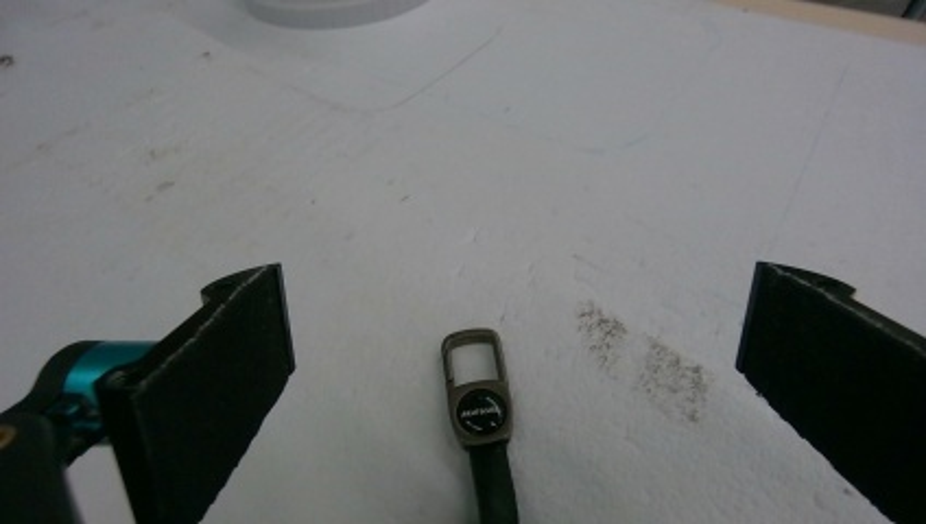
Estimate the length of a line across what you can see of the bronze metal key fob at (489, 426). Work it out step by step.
Physical span ≈ 1.8 cm
Edge pixels: (456, 431), (512, 424)
Span in the image = sqrt((512 - 456)^2 + (431 - 424)^2) = 56 px
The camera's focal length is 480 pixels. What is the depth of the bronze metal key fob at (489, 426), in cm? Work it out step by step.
Depth = focal length * physical span / span in the image = 480 * 1.8 / 56 = 15.4 cm
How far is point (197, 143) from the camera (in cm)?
26.7
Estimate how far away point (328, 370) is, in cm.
17.2
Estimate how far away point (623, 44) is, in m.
0.31
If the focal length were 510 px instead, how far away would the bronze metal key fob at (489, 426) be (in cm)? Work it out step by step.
Depth = focal length * physical span / span in the image = 510 * 1.8 / 56 = 16.4 cm
